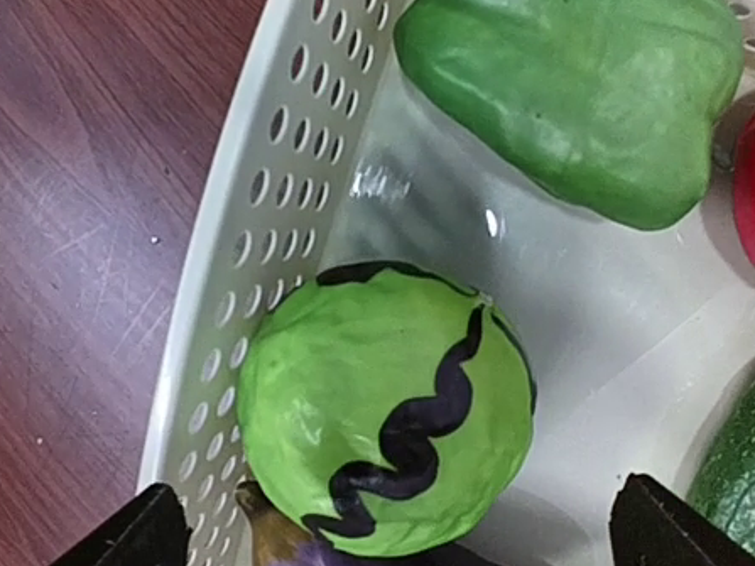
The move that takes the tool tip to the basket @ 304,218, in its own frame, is twenty-six millimetres to the left, nineteen millimetres up and eighty-eight millimetres forward.
